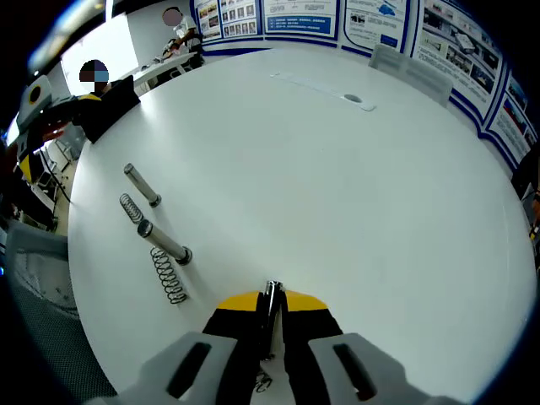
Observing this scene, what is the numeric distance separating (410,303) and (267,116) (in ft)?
0.97

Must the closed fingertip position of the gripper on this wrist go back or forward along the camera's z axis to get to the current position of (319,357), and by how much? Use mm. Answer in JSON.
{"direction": "back", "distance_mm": 80}

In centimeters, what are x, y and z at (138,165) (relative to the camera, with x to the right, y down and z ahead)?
(-20.6, -6.6, 21.0)

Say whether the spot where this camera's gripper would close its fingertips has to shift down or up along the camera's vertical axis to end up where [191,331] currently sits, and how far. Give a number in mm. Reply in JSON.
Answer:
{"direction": "down", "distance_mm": 35}

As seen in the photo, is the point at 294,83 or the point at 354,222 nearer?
the point at 354,222

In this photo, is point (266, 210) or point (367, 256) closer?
point (367, 256)

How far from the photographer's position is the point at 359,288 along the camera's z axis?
119 mm

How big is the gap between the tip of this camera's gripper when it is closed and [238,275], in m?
0.03

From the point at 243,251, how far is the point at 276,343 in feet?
0.26

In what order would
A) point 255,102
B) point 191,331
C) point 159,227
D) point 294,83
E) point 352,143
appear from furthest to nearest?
1. point 294,83
2. point 255,102
3. point 352,143
4. point 159,227
5. point 191,331

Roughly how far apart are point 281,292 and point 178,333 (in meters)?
0.09

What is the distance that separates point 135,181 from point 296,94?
1.007 feet

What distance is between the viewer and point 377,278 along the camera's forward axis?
121 mm

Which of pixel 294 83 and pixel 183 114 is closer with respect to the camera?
pixel 183 114

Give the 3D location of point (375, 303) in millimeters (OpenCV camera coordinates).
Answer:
(81, 75, 110)

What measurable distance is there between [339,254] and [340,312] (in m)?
0.05

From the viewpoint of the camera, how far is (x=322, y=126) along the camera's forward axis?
228 mm

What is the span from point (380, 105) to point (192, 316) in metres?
0.46

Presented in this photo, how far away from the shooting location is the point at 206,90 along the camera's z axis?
0.34 metres

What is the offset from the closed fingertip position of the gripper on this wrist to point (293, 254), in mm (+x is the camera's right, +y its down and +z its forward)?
(12, -26, 12)

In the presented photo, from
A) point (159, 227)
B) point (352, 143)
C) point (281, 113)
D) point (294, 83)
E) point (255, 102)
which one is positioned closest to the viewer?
point (159, 227)

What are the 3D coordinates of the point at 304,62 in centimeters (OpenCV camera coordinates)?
(11.1, -52.2, 47.1)

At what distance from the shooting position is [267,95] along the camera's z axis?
11.47 inches

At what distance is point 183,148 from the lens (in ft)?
0.71

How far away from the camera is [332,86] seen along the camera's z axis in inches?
12.89

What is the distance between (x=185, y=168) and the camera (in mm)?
195

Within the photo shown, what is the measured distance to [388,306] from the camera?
0.351ft
